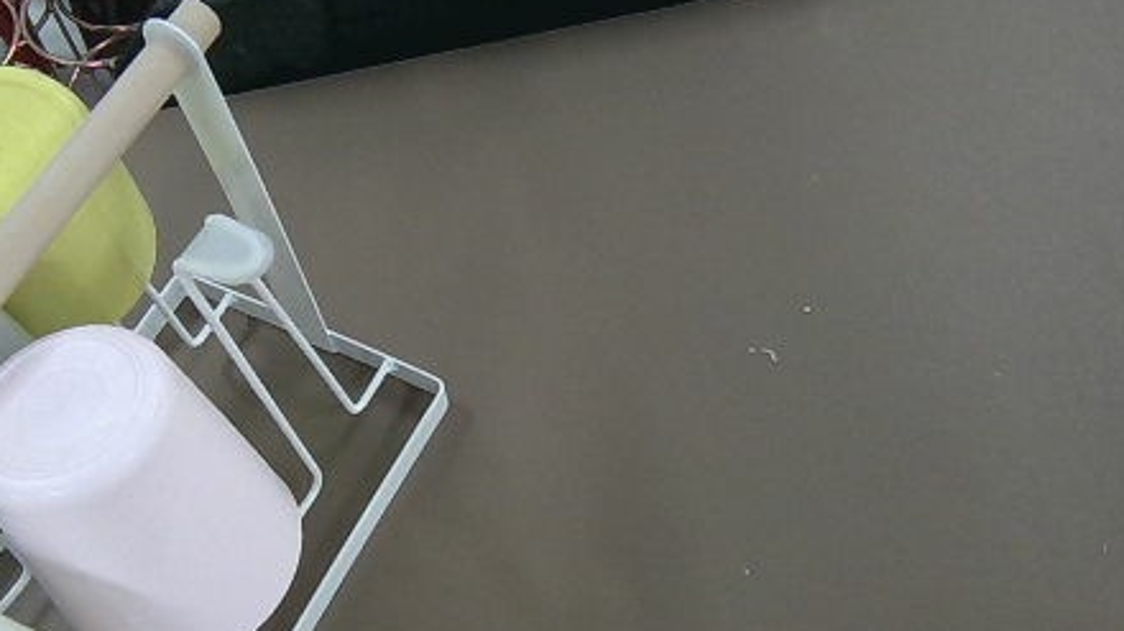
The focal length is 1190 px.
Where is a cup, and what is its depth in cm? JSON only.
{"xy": [149, 517], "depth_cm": 30.0}
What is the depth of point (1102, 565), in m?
0.41
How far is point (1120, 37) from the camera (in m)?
0.53
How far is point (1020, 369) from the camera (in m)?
0.45
